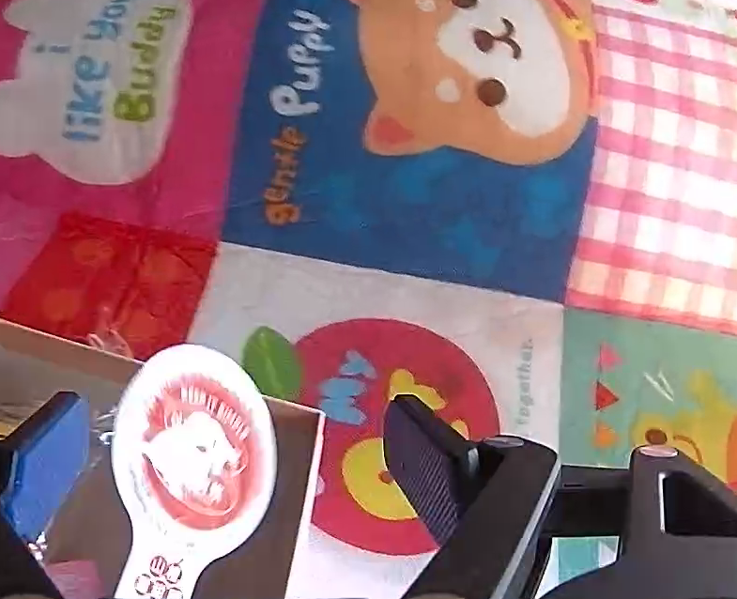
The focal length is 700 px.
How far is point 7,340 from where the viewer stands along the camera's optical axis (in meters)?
0.244

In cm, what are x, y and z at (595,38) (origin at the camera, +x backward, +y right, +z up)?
(-38.4, 14.1, 15.0)

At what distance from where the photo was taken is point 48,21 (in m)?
0.372

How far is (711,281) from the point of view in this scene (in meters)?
0.394

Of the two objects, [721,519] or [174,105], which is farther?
[174,105]

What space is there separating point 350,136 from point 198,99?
8.8 cm

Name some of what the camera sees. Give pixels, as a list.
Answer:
- round red-and-white snack packet (196,452)

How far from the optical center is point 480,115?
0.374 meters

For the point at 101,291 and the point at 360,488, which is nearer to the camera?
the point at 360,488

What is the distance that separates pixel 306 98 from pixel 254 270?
0.100 metres

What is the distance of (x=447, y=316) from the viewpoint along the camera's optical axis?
38.6 centimetres

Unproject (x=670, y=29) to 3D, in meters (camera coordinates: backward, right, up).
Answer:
(-0.392, 0.199, 0.163)

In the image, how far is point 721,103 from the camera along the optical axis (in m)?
0.379

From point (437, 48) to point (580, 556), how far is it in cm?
27.2

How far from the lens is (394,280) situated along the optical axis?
391 mm

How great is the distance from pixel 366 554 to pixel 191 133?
241 mm

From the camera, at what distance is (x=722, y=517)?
79 mm

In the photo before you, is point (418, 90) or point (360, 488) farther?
point (418, 90)
